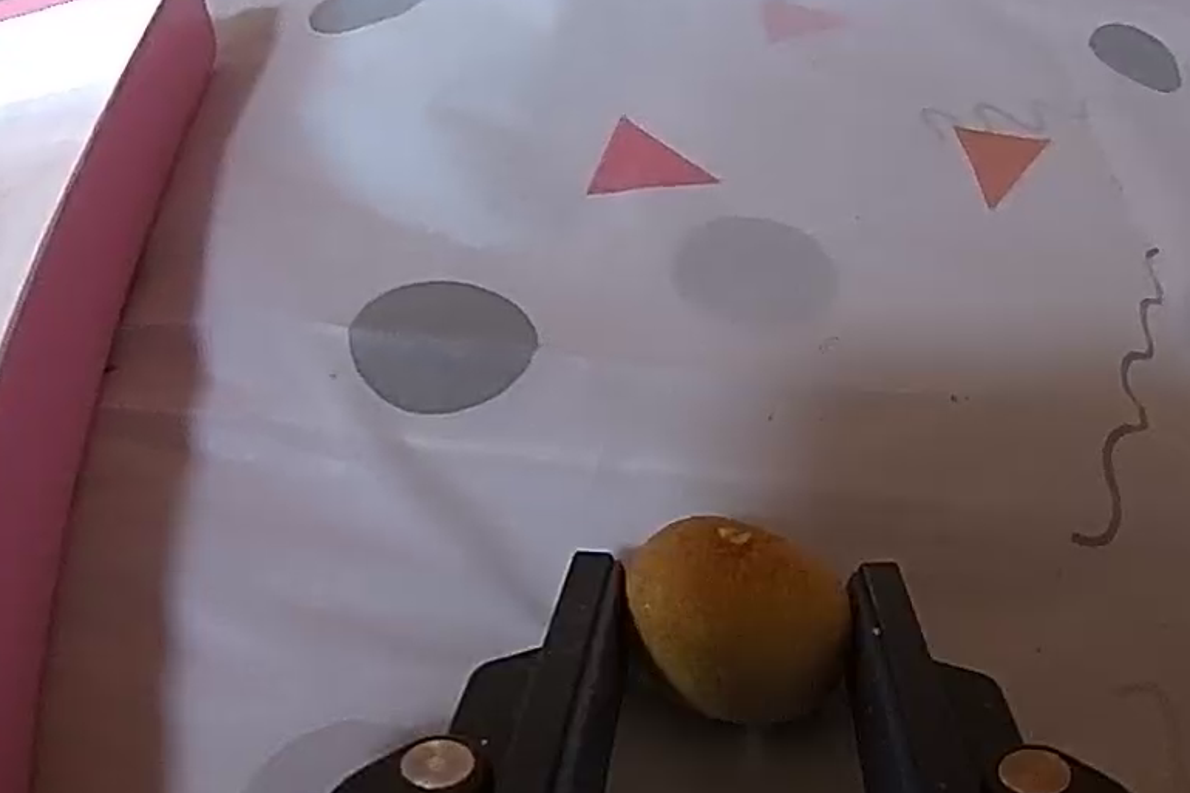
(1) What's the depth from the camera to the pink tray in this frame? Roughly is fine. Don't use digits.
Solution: fifteen centimetres
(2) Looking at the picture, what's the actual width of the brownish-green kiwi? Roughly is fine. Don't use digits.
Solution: three centimetres
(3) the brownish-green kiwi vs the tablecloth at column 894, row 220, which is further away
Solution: the tablecloth
